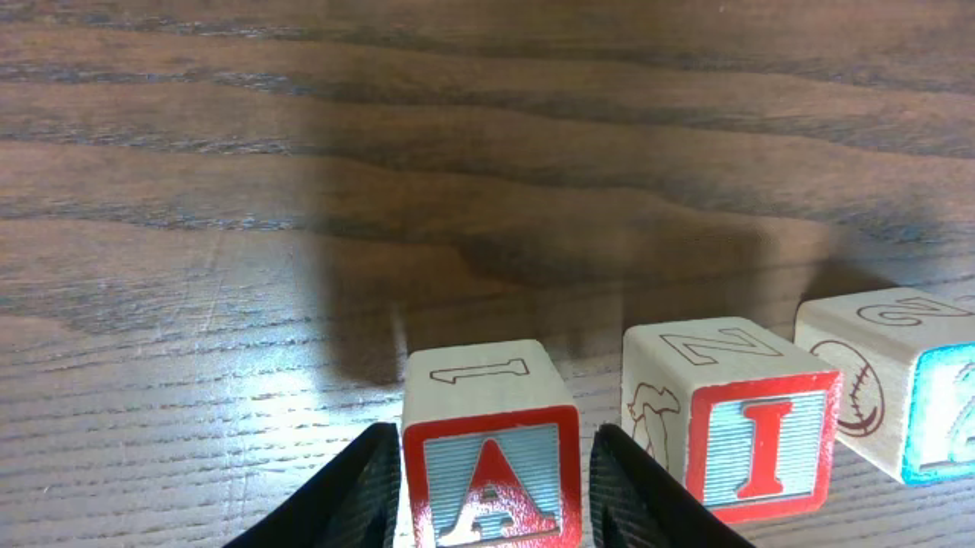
How much should the claw move across and up or down to aim at the wooden letter block at <891, 334>? 3.1 inches to the right; 0.8 inches up
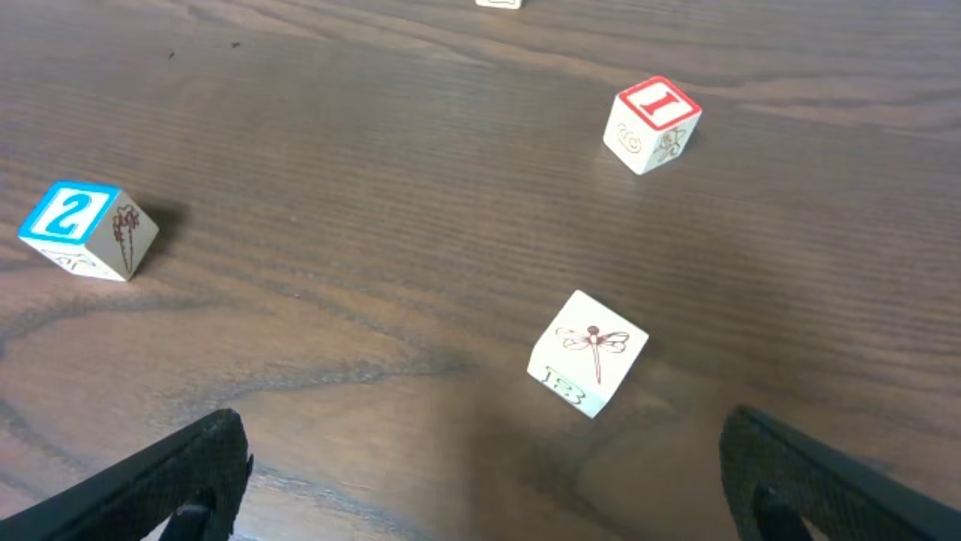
How much should the claw move across and up or down to aim at the block at <87, 227>? 6.2 inches to the left; 0.2 inches up
